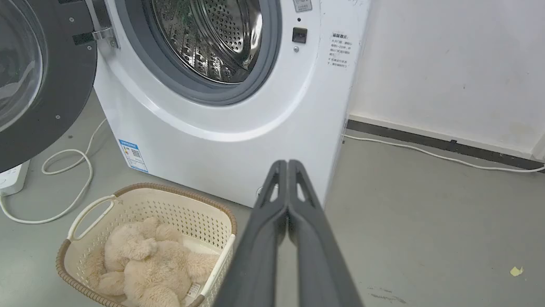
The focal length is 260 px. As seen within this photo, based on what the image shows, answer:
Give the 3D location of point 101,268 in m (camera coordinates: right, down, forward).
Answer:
(-0.343, 0.231, 0.519)

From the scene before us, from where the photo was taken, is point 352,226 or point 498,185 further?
point 498,185

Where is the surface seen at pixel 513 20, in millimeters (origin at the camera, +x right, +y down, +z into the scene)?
(663, -366, 655)

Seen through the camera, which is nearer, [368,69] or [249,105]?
[249,105]

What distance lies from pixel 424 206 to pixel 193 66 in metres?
0.74

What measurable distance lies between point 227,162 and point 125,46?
32.7cm

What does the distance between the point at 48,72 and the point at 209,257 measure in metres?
0.47

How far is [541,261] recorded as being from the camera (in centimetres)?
60.6

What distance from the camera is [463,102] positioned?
83.1cm

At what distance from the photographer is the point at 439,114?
884 mm

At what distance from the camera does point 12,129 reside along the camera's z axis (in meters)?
0.46

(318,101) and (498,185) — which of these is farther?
(498,185)

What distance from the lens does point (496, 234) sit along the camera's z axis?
0.67 m

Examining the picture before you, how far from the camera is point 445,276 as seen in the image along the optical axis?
0.59 meters

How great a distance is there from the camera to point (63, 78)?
1.620 ft

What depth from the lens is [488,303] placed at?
1.761 ft

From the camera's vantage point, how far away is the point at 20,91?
437mm

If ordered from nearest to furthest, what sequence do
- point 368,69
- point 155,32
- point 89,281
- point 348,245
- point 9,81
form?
point 9,81
point 89,281
point 155,32
point 348,245
point 368,69

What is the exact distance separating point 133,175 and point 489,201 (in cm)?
111.3

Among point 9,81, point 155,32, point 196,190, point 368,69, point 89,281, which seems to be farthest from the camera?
point 368,69

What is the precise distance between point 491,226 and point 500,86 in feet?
1.42

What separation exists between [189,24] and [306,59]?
28.9cm

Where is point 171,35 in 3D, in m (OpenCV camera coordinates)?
(-0.224, -0.261, 0.575)
